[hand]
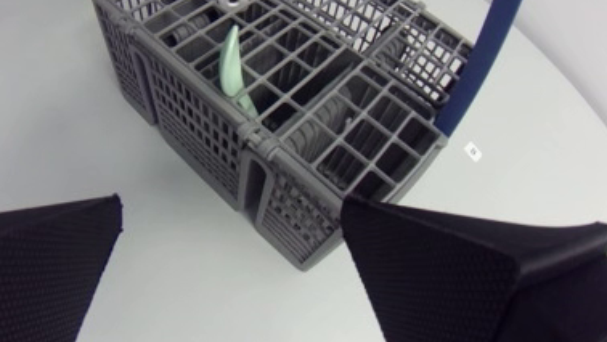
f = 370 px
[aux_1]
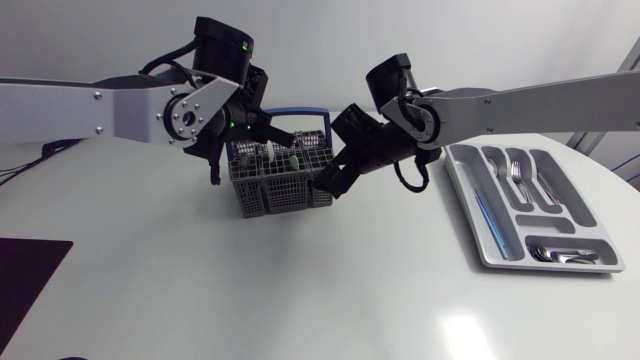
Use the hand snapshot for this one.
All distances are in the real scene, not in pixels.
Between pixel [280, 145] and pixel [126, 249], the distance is 5.8 in.
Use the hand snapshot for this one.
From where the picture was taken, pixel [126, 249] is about 9.0 in away.
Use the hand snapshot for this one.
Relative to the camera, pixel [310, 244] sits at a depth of 8.0 in.
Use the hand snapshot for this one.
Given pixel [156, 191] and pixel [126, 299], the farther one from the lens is pixel [156, 191].
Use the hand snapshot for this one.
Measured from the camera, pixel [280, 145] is 6.2 in away.
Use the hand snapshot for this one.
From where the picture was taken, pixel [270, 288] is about 9.4 in away.
